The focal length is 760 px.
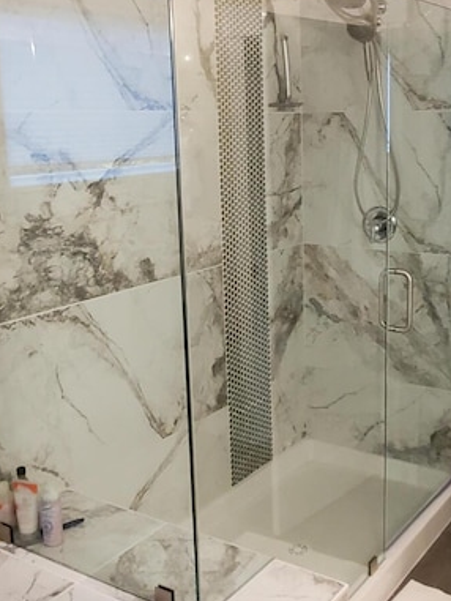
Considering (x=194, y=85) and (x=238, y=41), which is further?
(x=238, y=41)

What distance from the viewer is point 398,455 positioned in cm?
304

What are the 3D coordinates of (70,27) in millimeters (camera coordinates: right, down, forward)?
(-423, -757, 2154)

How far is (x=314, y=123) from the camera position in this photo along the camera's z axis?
3.14 meters

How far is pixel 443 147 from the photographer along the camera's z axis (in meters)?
2.96

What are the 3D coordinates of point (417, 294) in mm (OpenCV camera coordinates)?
(794, -27, 3087)

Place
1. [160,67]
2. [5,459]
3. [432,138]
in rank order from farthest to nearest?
[432,138] → [5,459] → [160,67]

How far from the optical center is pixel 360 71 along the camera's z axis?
2914mm

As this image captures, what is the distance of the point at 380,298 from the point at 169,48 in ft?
5.31

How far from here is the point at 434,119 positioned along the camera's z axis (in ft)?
9.66

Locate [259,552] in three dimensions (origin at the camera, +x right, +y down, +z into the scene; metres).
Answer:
(0.10, 0.72, 2.21)

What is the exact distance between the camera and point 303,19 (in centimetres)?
301

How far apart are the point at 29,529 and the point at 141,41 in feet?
4.56

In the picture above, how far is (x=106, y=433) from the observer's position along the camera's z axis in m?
2.52

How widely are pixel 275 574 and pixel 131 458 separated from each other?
68cm

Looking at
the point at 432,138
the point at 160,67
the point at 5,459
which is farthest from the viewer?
the point at 432,138

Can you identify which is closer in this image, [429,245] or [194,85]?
[194,85]

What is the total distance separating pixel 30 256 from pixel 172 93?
72cm

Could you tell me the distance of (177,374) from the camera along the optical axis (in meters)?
2.50

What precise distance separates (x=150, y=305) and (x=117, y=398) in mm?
317

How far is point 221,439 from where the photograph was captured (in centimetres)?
286

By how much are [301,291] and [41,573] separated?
1637mm

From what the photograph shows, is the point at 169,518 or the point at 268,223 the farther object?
the point at 268,223
